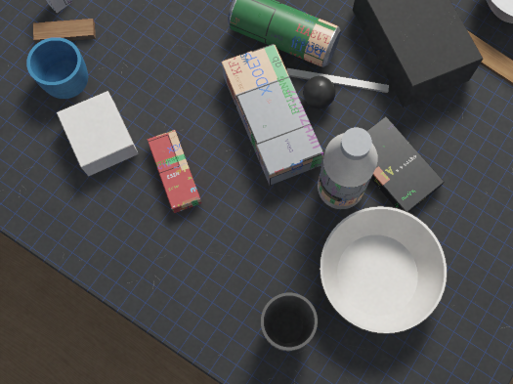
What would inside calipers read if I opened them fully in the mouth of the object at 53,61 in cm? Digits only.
5.4
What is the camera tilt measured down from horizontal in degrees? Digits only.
74
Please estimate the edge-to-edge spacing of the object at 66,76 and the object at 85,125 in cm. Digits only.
2.5
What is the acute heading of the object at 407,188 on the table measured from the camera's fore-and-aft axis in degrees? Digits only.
34
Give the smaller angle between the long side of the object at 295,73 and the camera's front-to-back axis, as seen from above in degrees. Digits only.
76
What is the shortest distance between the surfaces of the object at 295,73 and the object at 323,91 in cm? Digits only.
0.9
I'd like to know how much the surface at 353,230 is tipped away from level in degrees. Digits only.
60
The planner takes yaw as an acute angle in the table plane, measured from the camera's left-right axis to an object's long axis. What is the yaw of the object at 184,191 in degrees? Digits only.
69
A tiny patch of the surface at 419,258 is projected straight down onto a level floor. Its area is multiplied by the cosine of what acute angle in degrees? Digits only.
54
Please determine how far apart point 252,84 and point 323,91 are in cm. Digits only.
8.5
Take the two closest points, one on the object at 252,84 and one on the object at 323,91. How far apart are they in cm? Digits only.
1.1
